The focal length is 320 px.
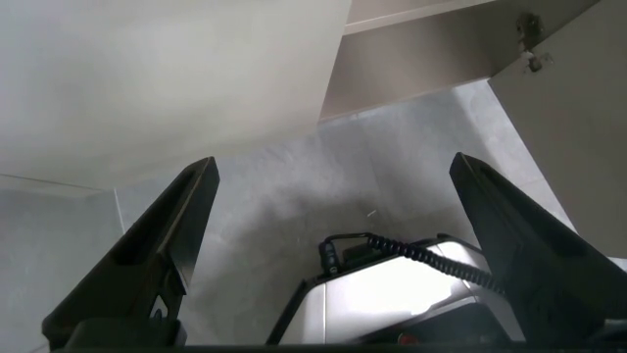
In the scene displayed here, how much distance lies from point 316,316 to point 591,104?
0.456 metres

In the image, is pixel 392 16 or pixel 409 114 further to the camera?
pixel 409 114

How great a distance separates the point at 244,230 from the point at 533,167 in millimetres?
615

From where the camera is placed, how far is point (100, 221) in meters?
0.566

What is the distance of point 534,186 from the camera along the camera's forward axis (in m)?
0.675

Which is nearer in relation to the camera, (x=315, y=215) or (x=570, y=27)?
(x=570, y=27)

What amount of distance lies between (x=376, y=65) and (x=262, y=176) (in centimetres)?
29.0

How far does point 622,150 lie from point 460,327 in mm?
315

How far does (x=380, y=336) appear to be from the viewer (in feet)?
1.499

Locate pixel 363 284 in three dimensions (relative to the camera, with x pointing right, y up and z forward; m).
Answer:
(0.072, -0.146, 0.446)

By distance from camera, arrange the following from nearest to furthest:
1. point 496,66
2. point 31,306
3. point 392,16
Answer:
1. point 392,16
2. point 31,306
3. point 496,66

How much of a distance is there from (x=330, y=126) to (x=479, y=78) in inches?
10.93

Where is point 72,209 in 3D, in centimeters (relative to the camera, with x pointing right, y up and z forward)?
(-37.9, -4.6, 50.0)

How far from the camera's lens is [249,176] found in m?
0.620

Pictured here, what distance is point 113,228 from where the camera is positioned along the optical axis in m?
0.596

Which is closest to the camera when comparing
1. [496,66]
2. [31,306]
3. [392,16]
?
[392,16]

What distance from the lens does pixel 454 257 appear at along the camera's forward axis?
0.455 m

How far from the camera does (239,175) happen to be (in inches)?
24.43

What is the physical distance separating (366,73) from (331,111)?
88 millimetres

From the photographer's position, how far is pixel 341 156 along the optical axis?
63.2 centimetres

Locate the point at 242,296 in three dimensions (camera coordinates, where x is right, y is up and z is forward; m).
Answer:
(-0.133, -0.222, 0.609)

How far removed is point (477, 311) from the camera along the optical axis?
1.527ft

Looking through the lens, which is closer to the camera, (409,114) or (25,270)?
(25,270)
